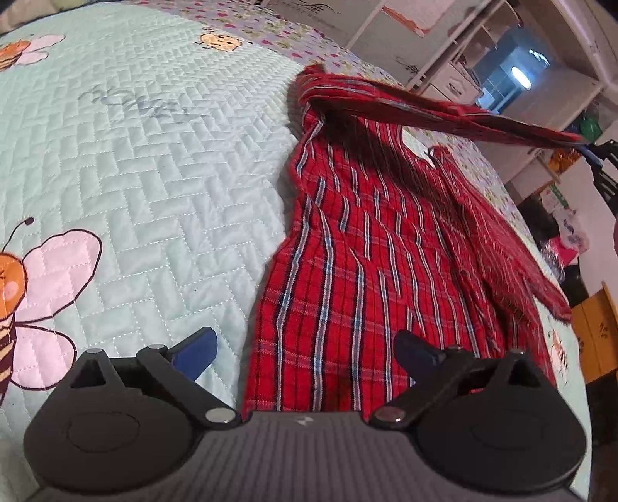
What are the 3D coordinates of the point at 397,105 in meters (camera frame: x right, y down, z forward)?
(0.102, -0.169, 0.267)

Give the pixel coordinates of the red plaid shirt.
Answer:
(367, 251)

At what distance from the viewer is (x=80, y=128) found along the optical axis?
152 millimetres

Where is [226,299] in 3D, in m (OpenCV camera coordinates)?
(-0.042, 0.021, 0.151)

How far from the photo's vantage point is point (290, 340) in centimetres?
14.8

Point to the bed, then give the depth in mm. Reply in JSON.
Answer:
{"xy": [135, 154], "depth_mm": 167}

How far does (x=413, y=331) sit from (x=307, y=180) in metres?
0.143

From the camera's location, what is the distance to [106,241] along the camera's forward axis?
0.128 m

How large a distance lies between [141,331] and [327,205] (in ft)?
0.542

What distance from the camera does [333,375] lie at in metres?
0.146

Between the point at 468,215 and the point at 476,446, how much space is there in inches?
18.13

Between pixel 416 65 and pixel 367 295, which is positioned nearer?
pixel 367 295

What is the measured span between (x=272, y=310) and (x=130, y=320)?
7.4 centimetres

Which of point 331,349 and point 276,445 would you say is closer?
point 276,445

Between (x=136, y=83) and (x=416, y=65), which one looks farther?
(x=416, y=65)

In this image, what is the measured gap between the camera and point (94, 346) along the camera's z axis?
101 millimetres

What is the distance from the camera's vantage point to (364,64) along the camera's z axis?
873mm

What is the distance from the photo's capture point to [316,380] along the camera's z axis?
139 mm

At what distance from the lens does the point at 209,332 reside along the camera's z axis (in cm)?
12.5
